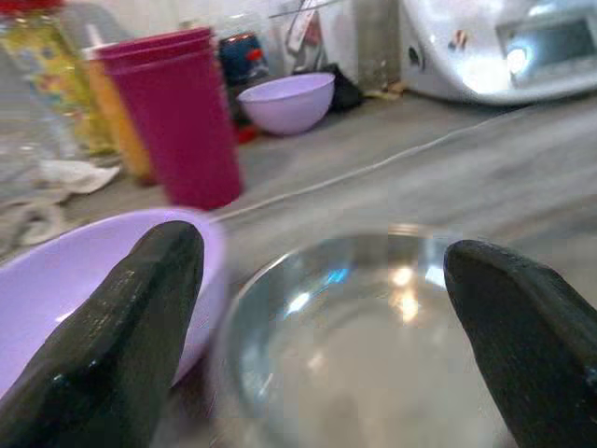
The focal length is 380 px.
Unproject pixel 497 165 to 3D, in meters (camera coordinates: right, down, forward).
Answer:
(0.184, -0.051, 0.353)

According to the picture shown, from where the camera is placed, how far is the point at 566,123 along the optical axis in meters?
0.407

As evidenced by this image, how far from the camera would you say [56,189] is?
502mm

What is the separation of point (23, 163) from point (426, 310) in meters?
0.536

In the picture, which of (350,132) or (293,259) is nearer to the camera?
(293,259)

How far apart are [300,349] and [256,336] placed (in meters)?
0.025

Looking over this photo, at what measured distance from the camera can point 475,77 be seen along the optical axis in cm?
44.7

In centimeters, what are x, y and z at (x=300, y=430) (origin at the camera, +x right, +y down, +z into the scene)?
(0.0, 8.8, 15.7)

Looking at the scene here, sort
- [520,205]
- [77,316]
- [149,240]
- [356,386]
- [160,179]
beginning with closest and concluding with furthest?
[77,316]
[149,240]
[356,386]
[520,205]
[160,179]

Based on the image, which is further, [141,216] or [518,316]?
[141,216]

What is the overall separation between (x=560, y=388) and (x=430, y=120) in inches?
18.84

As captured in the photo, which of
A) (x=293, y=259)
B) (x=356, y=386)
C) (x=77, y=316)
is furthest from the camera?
(x=293, y=259)

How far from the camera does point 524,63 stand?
44.6cm

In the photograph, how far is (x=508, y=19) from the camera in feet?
1.505

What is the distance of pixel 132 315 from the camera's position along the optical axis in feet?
0.206

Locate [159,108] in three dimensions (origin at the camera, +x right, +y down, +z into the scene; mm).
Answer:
(-123, -97, 329)

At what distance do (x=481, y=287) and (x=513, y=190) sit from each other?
26.4cm

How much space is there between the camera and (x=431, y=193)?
0.329 m

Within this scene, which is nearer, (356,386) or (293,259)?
(356,386)

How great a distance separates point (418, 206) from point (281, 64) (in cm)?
44.1

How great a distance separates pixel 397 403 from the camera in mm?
169

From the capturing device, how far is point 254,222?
0.347 m

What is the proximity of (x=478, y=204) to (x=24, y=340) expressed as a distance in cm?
31.3
